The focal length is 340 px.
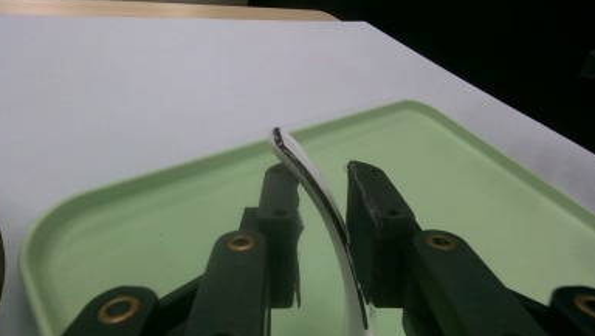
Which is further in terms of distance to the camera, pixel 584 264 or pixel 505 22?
pixel 505 22

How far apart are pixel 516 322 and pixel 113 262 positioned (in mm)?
155

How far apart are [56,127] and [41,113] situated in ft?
0.054

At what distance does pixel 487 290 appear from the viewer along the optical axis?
5.6cm

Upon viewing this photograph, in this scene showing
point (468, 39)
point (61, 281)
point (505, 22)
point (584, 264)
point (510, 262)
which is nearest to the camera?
point (61, 281)

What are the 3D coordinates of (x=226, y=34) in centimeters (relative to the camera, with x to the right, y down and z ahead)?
(-8.2, -15.4, 38.7)

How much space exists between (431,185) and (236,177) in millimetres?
165

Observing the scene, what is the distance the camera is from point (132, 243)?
0.160 meters

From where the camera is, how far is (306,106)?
31.9 centimetres

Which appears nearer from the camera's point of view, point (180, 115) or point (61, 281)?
point (61, 281)

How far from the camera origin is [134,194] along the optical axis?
17.9 cm

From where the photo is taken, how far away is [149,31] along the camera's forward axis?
33.4 cm

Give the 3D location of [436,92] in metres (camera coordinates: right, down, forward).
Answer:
(0.187, -0.103, 0.459)

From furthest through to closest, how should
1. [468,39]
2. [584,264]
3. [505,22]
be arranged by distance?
[468,39]
[505,22]
[584,264]

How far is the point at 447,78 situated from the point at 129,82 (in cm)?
45.0

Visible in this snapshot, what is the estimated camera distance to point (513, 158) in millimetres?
340

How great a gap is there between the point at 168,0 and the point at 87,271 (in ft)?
5.143

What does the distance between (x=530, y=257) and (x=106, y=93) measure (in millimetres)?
335

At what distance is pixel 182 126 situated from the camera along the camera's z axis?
0.790 feet

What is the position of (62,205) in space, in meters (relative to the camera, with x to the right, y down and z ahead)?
(-0.110, 0.017, 0.153)

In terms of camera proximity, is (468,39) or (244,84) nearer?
(244,84)

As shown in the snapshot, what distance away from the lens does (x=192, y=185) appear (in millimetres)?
199

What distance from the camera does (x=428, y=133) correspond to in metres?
0.350
